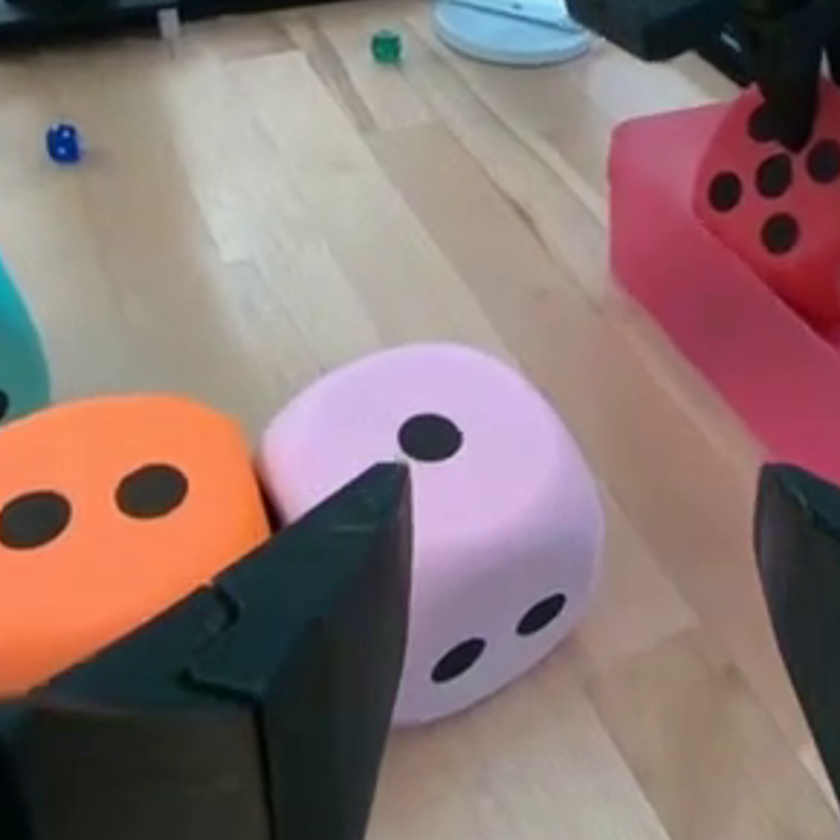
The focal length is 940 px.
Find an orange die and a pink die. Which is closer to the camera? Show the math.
Orange die: at (91, 511), depth ≈ 22.3 cm
Pink die: at (427, 404), depth ≈ 25.6 cm
Compare the depths: 22.3 < 25.6
Closer to the camera: orange die
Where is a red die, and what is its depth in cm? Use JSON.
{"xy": [832, 215], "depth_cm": 35.1}
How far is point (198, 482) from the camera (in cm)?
23.3
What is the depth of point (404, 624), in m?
0.10
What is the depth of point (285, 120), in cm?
51.2
